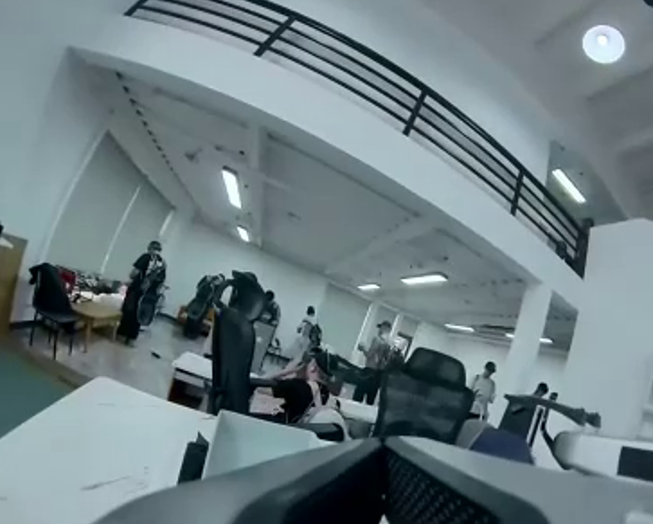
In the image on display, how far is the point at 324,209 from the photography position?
3693 millimetres

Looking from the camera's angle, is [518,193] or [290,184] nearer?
[518,193]

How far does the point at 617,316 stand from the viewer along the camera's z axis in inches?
77.43

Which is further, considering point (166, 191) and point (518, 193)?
point (166, 191)

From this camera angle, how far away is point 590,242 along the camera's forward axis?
2.70 meters

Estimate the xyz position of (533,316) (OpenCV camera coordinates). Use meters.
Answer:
(2.238, 0.548, 2.391)

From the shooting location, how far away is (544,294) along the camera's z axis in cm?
240.3

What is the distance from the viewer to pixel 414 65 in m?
2.53

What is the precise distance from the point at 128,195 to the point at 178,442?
15.197 feet

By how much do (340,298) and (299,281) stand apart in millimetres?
917

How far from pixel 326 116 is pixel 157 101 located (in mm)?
2004

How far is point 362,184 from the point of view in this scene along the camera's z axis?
2.73 m

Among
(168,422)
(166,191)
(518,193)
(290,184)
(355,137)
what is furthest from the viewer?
(166,191)

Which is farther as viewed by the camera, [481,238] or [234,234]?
[234,234]

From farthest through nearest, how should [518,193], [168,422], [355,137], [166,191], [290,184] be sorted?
1. [166,191]
2. [290,184]
3. [518,193]
4. [355,137]
5. [168,422]

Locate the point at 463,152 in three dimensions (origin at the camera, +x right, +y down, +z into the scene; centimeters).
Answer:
(136.8, -117.4, 251.7)

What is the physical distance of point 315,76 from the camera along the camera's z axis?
2271 mm

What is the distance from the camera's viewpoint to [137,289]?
3.34 meters

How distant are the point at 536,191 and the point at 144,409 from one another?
3.95 metres

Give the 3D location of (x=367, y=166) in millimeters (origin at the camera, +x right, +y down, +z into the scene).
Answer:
(311, -756, 2089)

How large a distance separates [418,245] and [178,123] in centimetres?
331.6

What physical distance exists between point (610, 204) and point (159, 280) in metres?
7.40

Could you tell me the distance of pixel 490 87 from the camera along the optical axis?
279.6 centimetres
